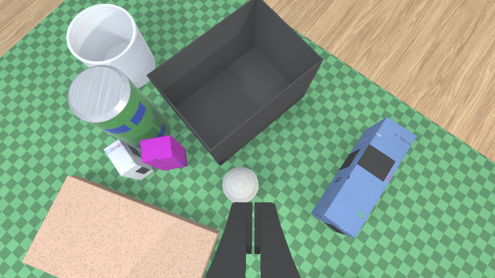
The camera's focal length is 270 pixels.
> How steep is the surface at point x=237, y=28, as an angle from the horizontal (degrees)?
90
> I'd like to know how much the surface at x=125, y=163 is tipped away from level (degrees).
0
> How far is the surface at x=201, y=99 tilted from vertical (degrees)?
90
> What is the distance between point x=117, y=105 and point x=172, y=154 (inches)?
3.0
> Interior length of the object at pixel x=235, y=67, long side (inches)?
5.7
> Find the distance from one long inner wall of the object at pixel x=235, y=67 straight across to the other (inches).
3.9
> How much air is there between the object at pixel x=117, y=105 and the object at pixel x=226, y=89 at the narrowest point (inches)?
0.6
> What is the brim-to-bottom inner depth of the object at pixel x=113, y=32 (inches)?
2.7
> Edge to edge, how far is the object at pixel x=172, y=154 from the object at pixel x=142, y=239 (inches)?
1.7
